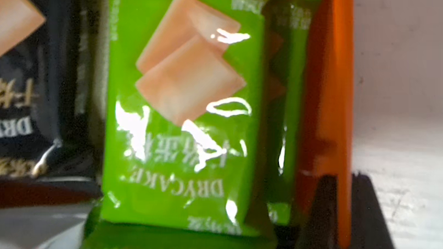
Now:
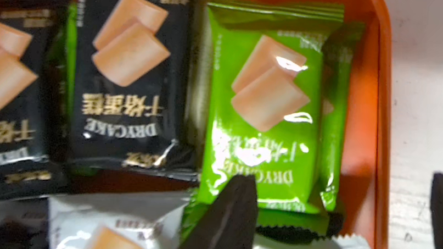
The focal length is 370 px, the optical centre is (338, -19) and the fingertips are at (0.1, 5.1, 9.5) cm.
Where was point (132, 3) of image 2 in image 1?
out of view
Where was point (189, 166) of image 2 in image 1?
[82, 173]
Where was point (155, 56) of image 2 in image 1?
[26, 24]
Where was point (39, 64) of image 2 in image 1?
out of view
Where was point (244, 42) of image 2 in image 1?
[152, 2]
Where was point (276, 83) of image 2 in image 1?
[198, 59]
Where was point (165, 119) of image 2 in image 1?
[43, 110]
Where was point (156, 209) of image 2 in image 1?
[39, 231]
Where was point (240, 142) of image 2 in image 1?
[151, 140]
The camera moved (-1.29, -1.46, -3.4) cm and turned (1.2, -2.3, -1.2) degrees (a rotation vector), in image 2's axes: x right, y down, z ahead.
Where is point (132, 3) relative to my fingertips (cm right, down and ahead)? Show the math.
In image 1: out of view, so can't triangulate
Estimated depth ≈ 14.0 cm
Right of the camera = (x - centre x) · depth / focal length = (132 - 338) · 14.0 / 370 = -7.8 cm
Down from the camera = (y - centre y) · depth / focal length = (3 - (-19)) · 14.0 / 370 = 0.8 cm
Offset = (right, down, depth) - fingertips = (-7.8, 0.8, 14.0) - (0.1, 5.1, 9.5) = (-7.9, -4.3, 4.5) cm
Would closing now pinch that exact spot? no
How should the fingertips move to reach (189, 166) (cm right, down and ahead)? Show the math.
In image 1: (82, 173)
Lens distortion: small
With the camera's turn undone = (82, 173) rotated by (-1.2, 2.3, 1.2) degrees = (97, 172)
Parallax in x = 97 - 189 = -92 px
Pixels from centre = 97 - 338 = -241 px
Depth = (focal length · move right - pixels from centre · move ahead) / parallax = (370 · (-1.29) - (-241) · (-3.4)) / (-92) = (-477.3 - 819.4) / (-92) = -1296.7 / (-92) = 14.1 cm
Right of the camera ≈ -5.7 cm
Down from the camera ≈ 6.6 cm
Offset = (right, down, depth) - fingertips = (-5.7, 6.6, 14.1) - (0.1, 5.1, 9.5) = (-5.8, 1.5, 4.6) cm
Would closing now pinch that exact spot? no
